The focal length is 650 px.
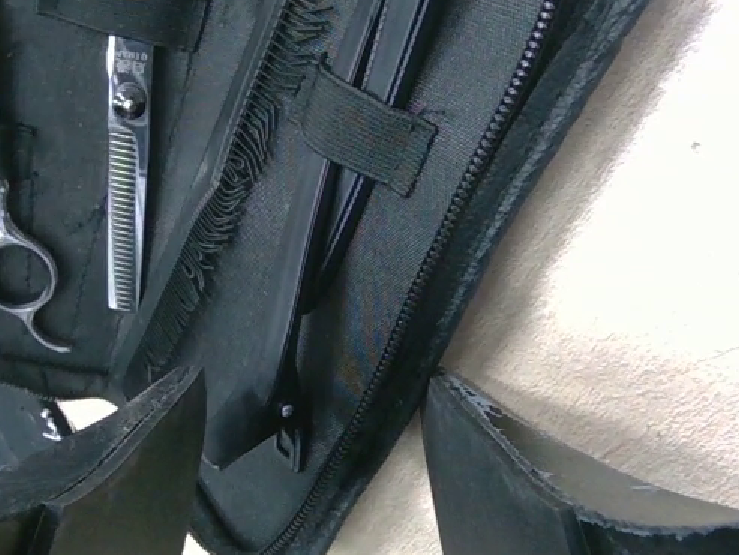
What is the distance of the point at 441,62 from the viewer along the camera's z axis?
0.434ft

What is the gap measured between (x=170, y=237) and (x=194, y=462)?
0.263ft

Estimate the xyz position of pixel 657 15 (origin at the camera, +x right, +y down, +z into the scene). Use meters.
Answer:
(0.051, -0.046, 0.119)

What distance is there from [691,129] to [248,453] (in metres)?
0.132

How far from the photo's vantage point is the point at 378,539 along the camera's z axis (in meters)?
0.172

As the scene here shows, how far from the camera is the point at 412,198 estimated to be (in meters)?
0.138

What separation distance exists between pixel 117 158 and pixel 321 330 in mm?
76

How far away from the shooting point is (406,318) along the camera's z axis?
0.141 metres

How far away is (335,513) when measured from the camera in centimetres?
16.1

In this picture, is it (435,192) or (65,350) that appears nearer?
(435,192)

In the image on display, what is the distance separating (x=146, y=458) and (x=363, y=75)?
0.299ft

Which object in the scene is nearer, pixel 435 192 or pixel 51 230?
pixel 435 192

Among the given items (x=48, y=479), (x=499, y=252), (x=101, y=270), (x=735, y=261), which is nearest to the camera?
(x=48, y=479)

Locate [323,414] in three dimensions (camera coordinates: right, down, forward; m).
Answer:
(-0.012, 0.034, 0.161)

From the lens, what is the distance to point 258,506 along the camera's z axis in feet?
0.589

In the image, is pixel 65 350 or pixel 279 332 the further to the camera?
pixel 65 350

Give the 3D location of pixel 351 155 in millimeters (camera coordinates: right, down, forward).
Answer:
(-4, -27, 144)

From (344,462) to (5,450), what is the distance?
0.730ft

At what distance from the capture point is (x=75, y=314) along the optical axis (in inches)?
7.76

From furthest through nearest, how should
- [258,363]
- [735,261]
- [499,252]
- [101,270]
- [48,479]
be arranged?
[101,270] > [258,363] > [499,252] > [735,261] > [48,479]

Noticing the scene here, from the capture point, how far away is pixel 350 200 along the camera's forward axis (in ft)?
0.483

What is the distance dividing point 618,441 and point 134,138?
14.1 centimetres

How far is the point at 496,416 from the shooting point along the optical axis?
112mm
